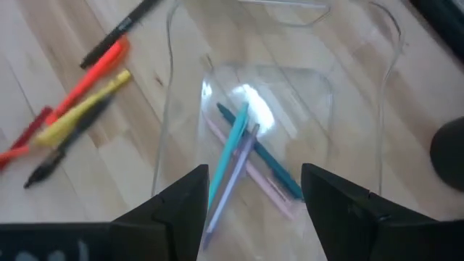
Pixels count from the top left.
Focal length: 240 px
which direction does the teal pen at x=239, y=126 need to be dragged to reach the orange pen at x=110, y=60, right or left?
Left.

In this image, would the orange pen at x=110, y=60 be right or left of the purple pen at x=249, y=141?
Left.

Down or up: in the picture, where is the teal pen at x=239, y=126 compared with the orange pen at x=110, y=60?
Down.

